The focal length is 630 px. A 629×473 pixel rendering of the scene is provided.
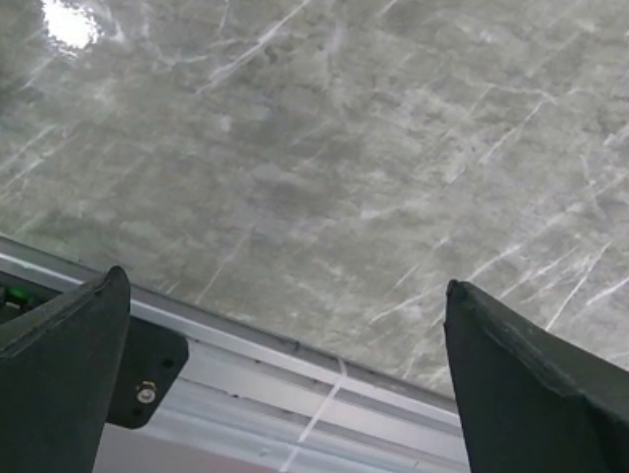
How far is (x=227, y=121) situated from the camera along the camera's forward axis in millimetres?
314

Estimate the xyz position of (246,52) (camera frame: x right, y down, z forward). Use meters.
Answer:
(-0.032, -0.088, 0.299)

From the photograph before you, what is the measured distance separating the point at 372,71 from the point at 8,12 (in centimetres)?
17.0

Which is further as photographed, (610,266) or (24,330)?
(610,266)

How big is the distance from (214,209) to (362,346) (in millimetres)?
138

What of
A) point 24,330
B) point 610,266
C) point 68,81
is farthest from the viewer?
point 610,266

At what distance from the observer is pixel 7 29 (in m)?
0.272

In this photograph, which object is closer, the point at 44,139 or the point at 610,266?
the point at 44,139

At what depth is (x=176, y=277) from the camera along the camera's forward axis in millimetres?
352

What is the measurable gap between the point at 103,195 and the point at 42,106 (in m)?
0.053

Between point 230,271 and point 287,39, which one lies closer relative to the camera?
point 287,39

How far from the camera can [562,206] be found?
385 millimetres

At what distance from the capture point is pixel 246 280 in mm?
363

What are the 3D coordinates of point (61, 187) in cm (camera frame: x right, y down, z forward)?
(-12.6, -2.5, 31.2)

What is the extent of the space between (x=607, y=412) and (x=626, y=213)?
1.207 ft

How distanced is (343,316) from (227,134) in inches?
5.49

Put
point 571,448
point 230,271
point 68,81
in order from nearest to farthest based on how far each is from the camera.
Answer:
point 571,448
point 68,81
point 230,271

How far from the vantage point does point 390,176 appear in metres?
0.349

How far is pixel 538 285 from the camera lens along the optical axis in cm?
41.3

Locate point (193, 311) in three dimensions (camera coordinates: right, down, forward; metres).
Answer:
(-0.070, 0.043, 0.366)

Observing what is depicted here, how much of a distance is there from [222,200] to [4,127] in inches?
4.36

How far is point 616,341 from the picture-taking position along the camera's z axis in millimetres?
457

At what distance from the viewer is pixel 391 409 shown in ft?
1.439
